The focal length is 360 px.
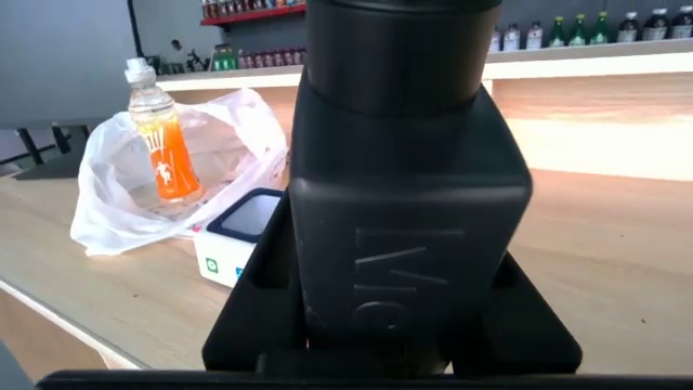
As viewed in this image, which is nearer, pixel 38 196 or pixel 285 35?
pixel 38 196

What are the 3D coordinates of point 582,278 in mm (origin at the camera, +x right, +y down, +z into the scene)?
(228, 80, 343)

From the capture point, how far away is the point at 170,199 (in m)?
0.603

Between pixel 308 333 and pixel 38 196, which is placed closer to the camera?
pixel 308 333

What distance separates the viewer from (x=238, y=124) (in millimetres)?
550

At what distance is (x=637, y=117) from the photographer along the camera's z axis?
47.0cm

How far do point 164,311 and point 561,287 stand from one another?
0.399 meters

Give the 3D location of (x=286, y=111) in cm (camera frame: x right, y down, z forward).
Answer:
(-12.6, -18.2, 77.1)

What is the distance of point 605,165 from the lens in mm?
512

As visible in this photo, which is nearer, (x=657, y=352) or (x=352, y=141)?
(x=352, y=141)

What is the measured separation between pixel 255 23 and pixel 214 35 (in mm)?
308

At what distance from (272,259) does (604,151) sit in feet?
1.886

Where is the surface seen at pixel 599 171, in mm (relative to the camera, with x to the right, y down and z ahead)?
(371, -35, 520)

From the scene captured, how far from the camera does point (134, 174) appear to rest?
0.622 meters

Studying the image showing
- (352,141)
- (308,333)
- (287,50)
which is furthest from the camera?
(287,50)

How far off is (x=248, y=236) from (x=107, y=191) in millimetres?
332

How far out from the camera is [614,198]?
458 mm

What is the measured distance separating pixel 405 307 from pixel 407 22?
5.1 centimetres

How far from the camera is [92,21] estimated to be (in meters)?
0.778

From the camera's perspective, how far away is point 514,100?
1.743ft

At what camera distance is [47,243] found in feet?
1.815

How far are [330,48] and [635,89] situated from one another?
55.9cm

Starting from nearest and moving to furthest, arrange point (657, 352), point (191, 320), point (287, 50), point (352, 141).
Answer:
1. point (352, 141)
2. point (657, 352)
3. point (191, 320)
4. point (287, 50)
